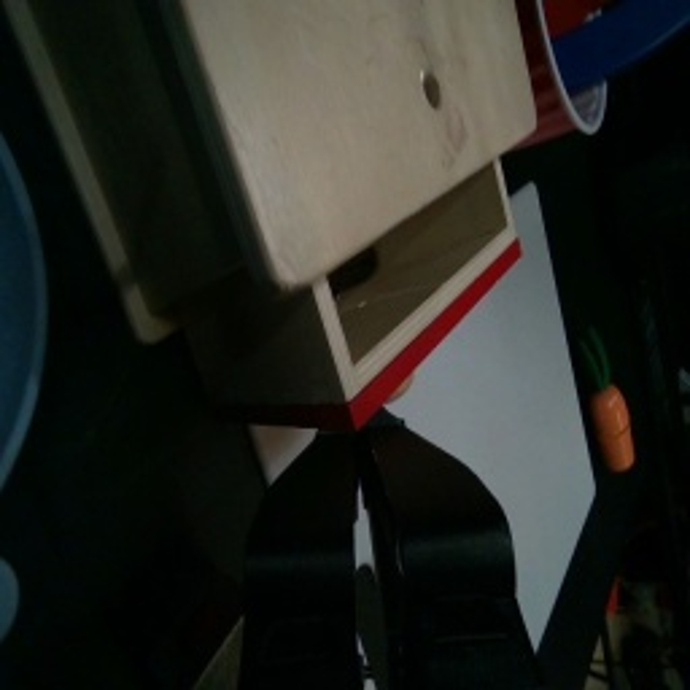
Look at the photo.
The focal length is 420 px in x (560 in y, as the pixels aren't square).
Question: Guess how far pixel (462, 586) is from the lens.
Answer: 7.1 centimetres.

